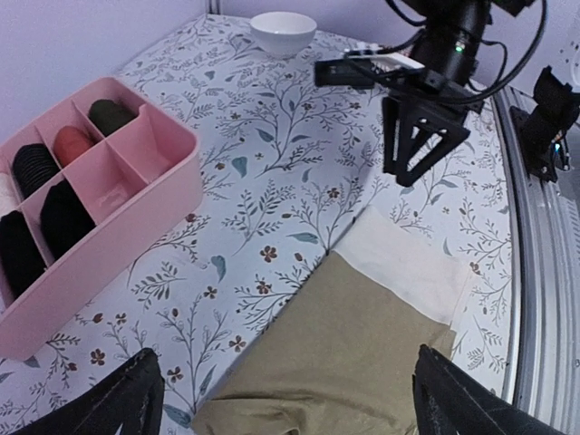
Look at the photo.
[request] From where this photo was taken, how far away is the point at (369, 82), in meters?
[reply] 0.247 m.
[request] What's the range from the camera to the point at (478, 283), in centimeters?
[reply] 29.0 cm.
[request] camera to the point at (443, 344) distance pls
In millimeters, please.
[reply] 249 mm.
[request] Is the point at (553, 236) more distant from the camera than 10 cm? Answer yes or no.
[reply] Yes.
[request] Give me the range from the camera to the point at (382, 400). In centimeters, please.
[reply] 22.4 cm.
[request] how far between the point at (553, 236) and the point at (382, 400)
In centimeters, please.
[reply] 34.1 cm.
